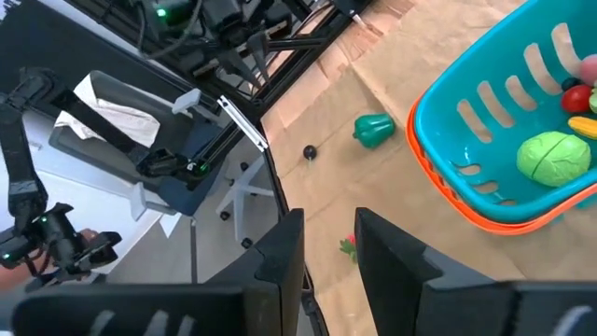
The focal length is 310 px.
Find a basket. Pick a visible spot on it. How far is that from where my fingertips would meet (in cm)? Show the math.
Where the fingertips would meet: pixel (334, 219), depth: about 10.9 cm
Basket: pixel (457, 149), depth: about 34.3 cm
Ahead = object depth - fingertip depth = 34.3 - 10.9 = 23.4 cm
Right of the fingertips: about 16.2 cm
Down from the fingertips: about -3.9 cm
Straight-line distance = sqrt(ahead^2 + right^2 + down^2) = sqrt(23.4^2 + 16.2^2 + (-3.9)^2) = 28.7 cm
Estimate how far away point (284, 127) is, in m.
0.658
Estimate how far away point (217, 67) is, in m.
0.445
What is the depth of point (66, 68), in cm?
262.5
